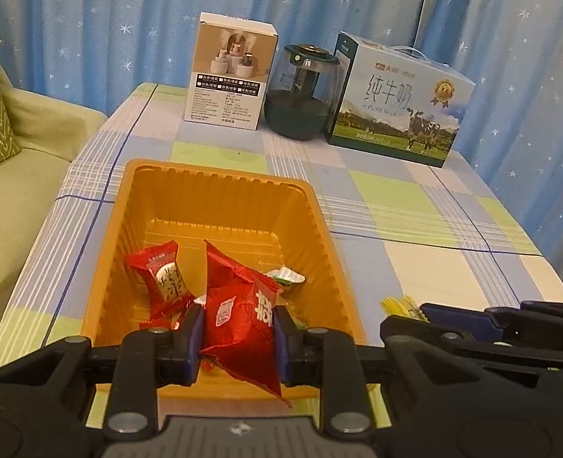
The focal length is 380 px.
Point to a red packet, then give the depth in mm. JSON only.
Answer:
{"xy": [245, 322], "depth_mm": 134}

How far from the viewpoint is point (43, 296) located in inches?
11.97

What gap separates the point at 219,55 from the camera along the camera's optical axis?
0.58 m

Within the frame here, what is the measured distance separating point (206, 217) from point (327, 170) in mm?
266

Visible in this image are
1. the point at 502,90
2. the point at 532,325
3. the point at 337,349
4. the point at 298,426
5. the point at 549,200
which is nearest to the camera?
the point at 298,426

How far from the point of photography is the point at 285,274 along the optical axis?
382 millimetres

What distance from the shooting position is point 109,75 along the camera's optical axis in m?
1.00

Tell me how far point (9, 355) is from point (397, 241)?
1.600ft

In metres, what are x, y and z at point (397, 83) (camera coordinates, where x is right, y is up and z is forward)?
(0.222, 0.268, 0.655)

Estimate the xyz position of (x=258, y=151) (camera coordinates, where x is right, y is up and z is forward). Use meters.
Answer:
(-0.037, 0.128, 0.620)

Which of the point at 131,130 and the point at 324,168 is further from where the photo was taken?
the point at 324,168

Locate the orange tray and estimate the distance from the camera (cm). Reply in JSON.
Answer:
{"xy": [148, 199], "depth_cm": 41.0}

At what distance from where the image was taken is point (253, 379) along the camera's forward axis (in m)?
0.13

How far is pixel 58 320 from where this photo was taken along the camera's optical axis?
0.955 feet

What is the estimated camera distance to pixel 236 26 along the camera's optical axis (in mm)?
567

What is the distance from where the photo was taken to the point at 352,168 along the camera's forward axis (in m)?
0.66

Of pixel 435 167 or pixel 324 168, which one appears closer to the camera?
pixel 324 168

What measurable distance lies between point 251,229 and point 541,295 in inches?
19.26

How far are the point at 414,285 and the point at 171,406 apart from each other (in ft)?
1.09
